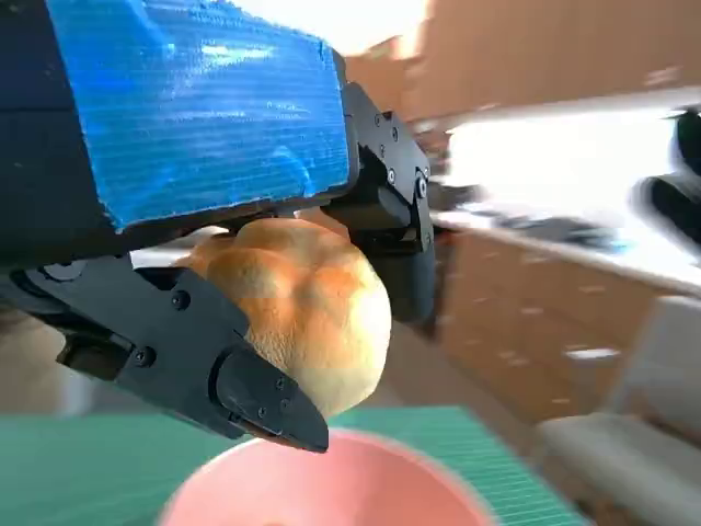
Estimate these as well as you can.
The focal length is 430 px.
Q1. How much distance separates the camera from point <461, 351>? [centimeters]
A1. Around 253.8 centimeters

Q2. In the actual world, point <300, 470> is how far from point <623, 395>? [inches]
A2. Around 54.4 inches

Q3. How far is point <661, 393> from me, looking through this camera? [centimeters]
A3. Around 130.0 centimeters

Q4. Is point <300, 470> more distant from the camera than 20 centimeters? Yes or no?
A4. Yes

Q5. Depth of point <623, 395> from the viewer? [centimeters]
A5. Around 134.0 centimeters

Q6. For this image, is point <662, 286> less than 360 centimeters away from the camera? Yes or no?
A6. Yes

